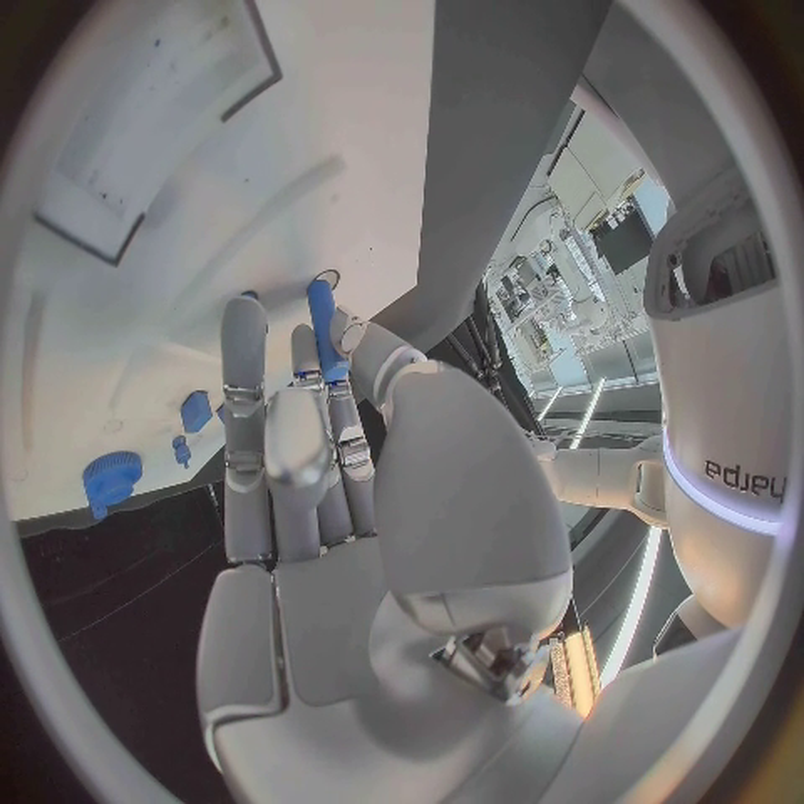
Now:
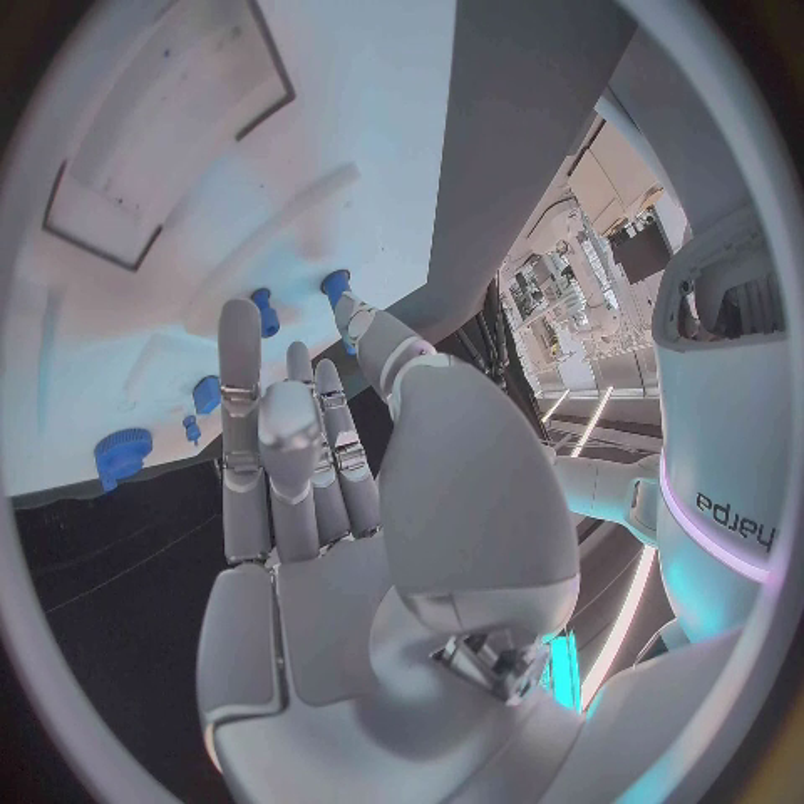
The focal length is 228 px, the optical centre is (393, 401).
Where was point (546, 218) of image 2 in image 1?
[529, 219]
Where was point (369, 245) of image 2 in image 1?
[357, 244]
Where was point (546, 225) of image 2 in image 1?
[529, 226]
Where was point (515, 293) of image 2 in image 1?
[502, 297]
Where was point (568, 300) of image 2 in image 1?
[555, 298]
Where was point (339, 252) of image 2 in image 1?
[327, 250]
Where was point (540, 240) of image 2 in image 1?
[523, 242]
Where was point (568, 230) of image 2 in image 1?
[551, 229]
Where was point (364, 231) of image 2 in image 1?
[352, 229]
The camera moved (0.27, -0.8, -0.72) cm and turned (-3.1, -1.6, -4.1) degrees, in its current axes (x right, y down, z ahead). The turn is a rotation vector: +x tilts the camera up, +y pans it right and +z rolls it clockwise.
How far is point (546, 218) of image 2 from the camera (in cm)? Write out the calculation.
Match in image 1: (529, 219)
Lens distortion: too large to triangulate
Estimated depth ≈ 174.6 cm
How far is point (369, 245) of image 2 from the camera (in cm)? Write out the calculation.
Match in image 1: (357, 244)
Lens distortion: too large to triangulate
Estimated depth ≈ 13.9 cm
